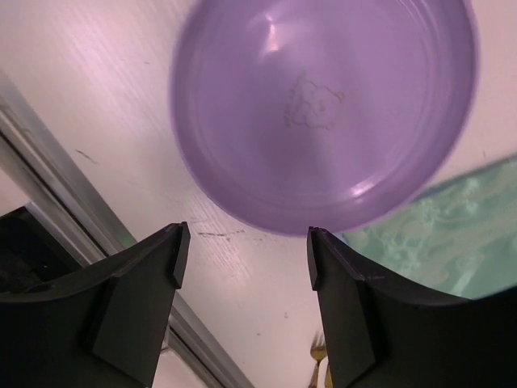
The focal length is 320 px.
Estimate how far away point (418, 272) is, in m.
0.305
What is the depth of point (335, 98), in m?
0.224
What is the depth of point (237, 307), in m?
0.322
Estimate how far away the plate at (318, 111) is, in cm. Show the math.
Real span ~ 20.2 cm
Opposite edges: (173, 117), (466, 117)
Apparent span = 466 - 173 = 293 px
Distance from the camera = focal length * real span / apparent span = 320 * 20.2 / 293 = 22.1 cm
